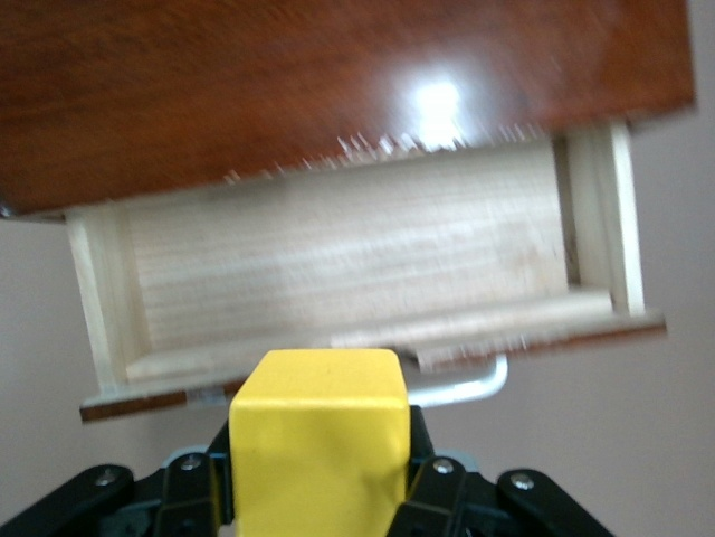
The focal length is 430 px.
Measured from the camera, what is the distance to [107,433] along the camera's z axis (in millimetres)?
421

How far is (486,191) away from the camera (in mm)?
304

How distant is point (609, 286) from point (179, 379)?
0.283 meters

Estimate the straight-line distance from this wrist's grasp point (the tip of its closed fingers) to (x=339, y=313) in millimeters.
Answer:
145

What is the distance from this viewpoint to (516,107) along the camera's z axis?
0.225 metres

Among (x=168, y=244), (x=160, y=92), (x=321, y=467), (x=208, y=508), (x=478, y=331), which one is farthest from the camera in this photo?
(x=168, y=244)

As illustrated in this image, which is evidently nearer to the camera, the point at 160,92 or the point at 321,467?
the point at 321,467

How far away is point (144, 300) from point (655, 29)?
1.140 feet

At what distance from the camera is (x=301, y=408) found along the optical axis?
118 millimetres

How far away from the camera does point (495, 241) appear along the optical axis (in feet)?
1.005

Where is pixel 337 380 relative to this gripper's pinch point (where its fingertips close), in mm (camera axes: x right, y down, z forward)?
(4, -26, -31)

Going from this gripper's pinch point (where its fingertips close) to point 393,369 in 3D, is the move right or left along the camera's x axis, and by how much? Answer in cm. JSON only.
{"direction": "right", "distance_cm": 2.2}

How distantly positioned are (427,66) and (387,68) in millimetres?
21

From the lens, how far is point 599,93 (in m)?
0.227

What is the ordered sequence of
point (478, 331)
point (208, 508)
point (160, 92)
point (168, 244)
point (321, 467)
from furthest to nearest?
point (168, 244) > point (478, 331) > point (160, 92) > point (321, 467) > point (208, 508)

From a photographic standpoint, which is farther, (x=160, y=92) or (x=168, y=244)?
(x=168, y=244)

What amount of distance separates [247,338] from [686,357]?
1.439ft

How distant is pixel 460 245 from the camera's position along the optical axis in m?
0.306

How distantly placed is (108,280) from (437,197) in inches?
8.69

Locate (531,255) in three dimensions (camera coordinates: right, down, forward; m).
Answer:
(0.122, -0.010, 0.308)

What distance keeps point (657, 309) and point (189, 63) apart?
46.9cm

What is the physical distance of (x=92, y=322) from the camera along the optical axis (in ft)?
0.839

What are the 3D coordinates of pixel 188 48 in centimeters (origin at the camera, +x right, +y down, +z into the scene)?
(-8.7, -11.1, 21.6)

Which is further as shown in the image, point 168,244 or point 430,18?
point 168,244

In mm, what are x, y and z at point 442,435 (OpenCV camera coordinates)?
(83, 167, 435)

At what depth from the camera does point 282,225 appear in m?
0.302

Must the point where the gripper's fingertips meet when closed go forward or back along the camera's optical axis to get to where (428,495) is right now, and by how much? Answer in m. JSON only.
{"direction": "back", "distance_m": 0.062}
